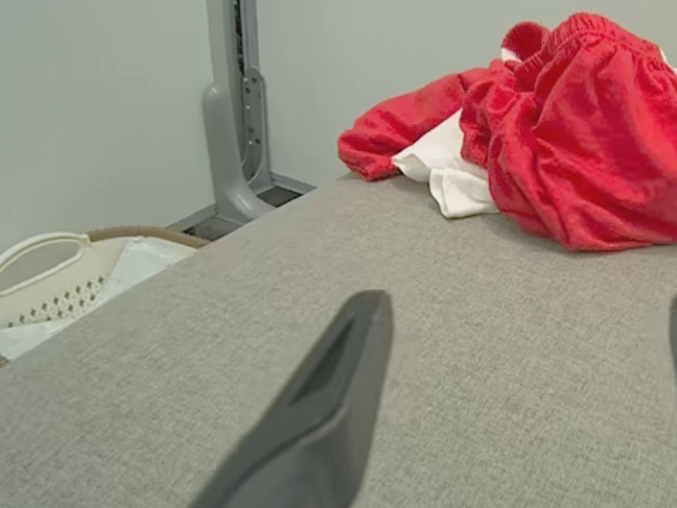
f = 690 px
How far away from the viewer does point (519, 170) sit in cm? Return JSON. Answer: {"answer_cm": 36.8}
More than 70 cm between the camera and point (78, 487)? Return JSON. Answer: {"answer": false}
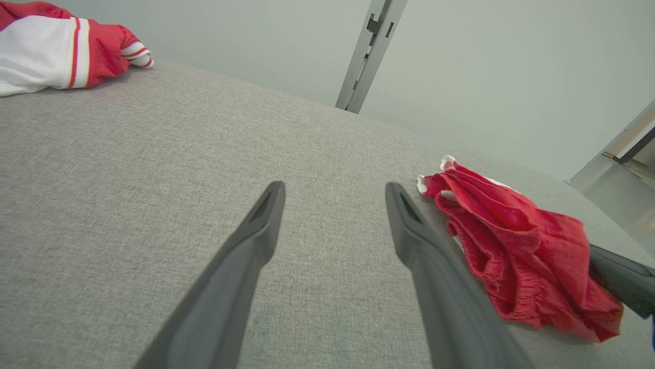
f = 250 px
How far away from the viewer does point (429, 61) sit in cm? Return JSON. Answer: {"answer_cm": 67.2}
More than 25 cm between the camera and point (309, 44)? Return JSON. Answer: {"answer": true}
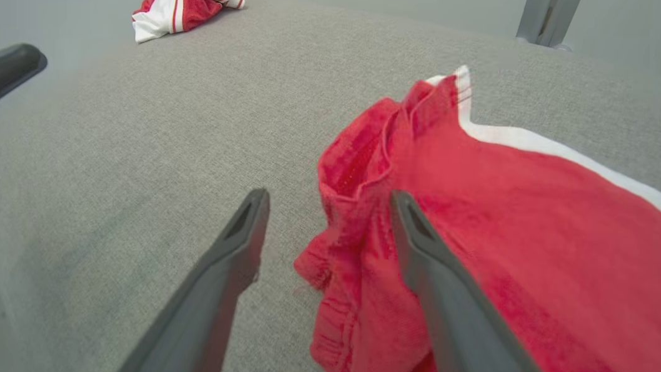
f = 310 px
How far away from the viewer does point (77, 134) sit in cm? Return JSON. Answer: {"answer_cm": 30.4}
More than 36 cm between the camera and point (565, 124)? Return JSON. Answer: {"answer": false}
